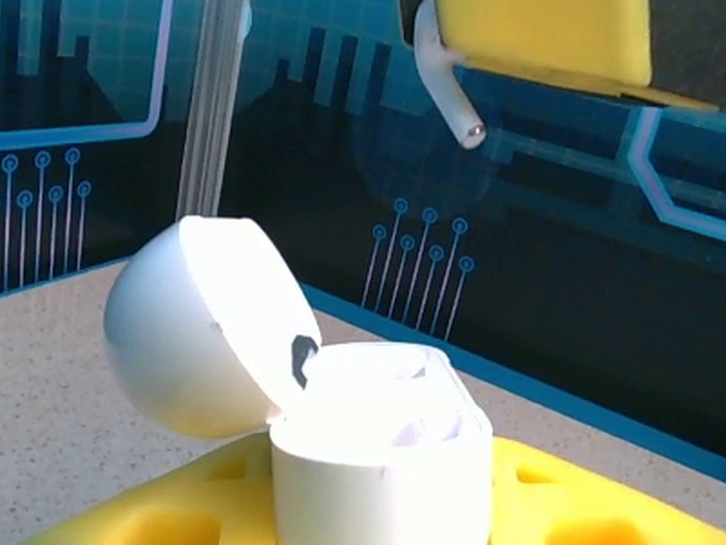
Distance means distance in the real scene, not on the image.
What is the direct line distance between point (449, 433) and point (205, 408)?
26 mm.

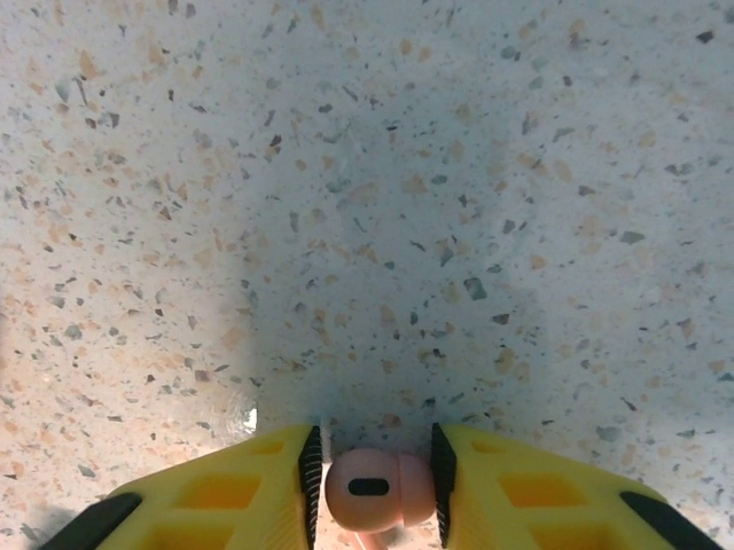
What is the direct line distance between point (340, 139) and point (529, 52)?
34 mm.

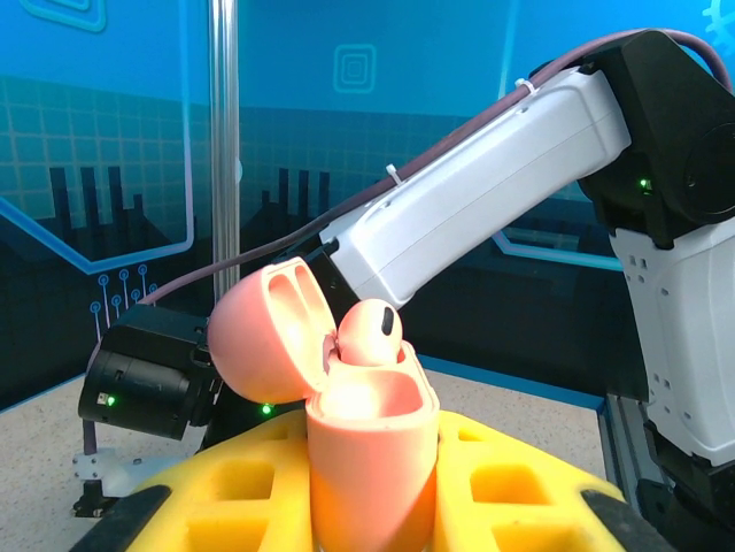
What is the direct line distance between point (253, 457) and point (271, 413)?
202 mm.

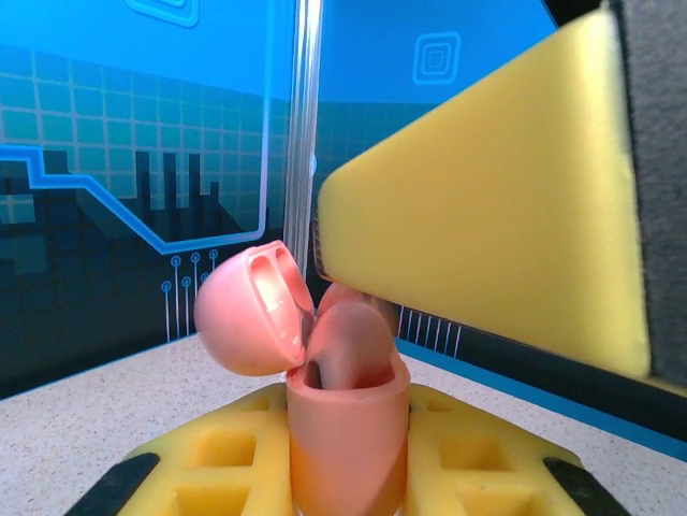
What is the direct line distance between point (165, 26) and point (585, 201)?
691 mm.

